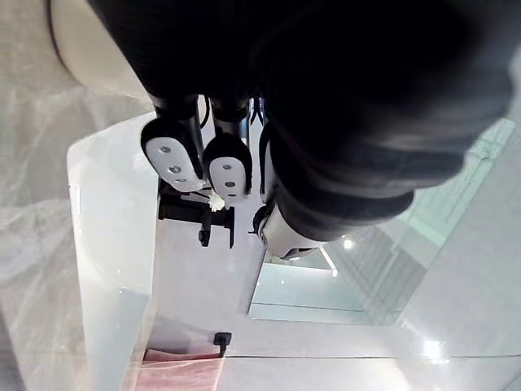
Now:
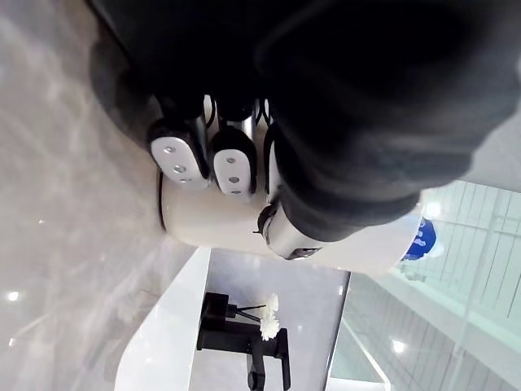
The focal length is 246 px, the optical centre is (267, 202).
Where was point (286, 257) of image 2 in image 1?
on the gripper
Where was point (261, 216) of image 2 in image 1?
on the gripper
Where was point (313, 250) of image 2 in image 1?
on the gripper
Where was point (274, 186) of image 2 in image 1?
on the gripper
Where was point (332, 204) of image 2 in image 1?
on the gripper
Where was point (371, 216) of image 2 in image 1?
on the gripper
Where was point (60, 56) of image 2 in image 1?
out of view
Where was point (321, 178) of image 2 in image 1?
on the gripper
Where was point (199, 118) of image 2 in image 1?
on the gripper
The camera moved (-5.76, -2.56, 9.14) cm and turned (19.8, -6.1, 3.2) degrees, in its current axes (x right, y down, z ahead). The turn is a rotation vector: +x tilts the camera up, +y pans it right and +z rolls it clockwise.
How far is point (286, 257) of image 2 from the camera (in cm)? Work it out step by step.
Match in image 1: it moves with the camera, so can't triangulate
Depth ≈ 11.5 cm
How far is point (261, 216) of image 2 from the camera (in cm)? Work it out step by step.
Match in image 1: it moves with the camera, so can't triangulate
Depth ≈ 11.5 cm
